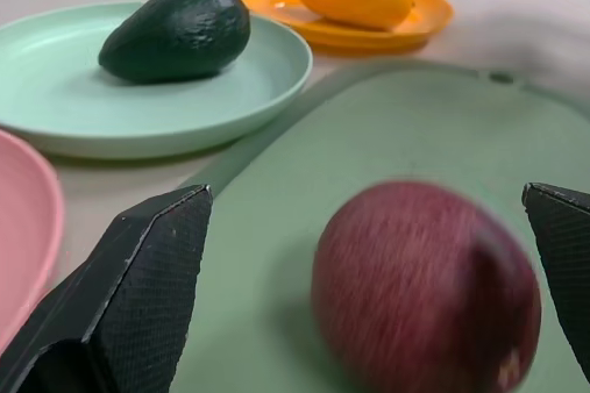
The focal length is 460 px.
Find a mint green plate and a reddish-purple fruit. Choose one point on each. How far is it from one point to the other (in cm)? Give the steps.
Mint green plate: pixel (30, 77), depth ≈ 25.8 cm
Reddish-purple fruit: pixel (426, 302), depth ≈ 9.7 cm
Difference in the image plane ≈ 20.6 cm
Depth difference = 25.8 - 9.7 = 16.1 cm
Total distance = √(difference in the image plane² + depth difference²) = √(20.6² + 16.1²) = 26.1 cm
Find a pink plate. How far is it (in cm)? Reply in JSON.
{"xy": [7, 190], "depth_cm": 17.5}
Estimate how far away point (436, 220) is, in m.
0.110
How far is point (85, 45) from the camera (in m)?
0.301
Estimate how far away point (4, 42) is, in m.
0.266
